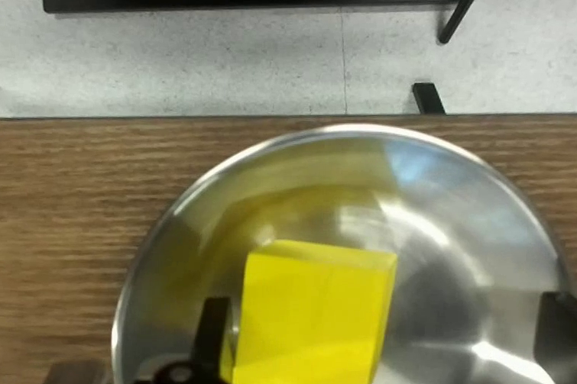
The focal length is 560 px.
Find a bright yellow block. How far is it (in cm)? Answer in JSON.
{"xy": [319, 286], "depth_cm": 15.4}
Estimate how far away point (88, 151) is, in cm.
17.4
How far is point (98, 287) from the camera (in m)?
0.183
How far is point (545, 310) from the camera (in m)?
0.156
